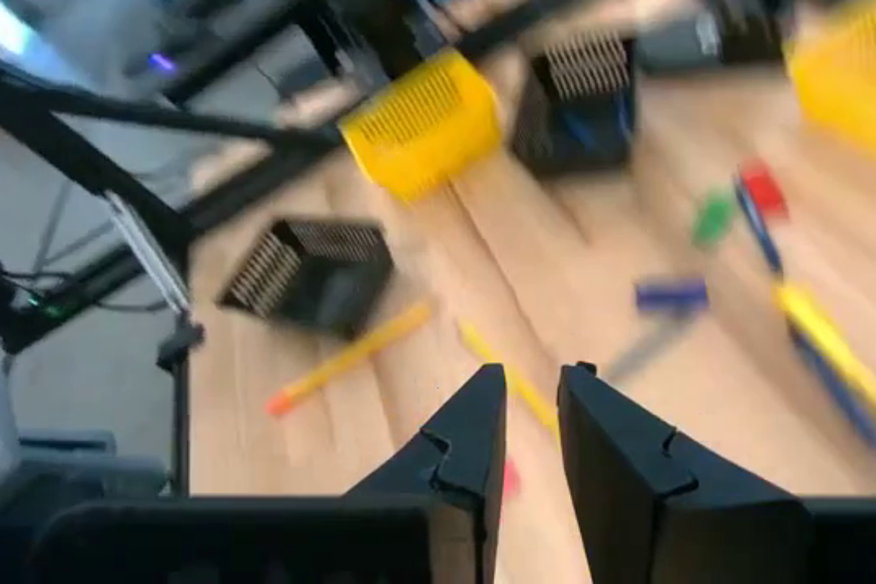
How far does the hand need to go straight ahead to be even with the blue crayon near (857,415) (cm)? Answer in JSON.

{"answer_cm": 16.3}

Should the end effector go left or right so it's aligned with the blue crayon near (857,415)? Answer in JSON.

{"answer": "right"}

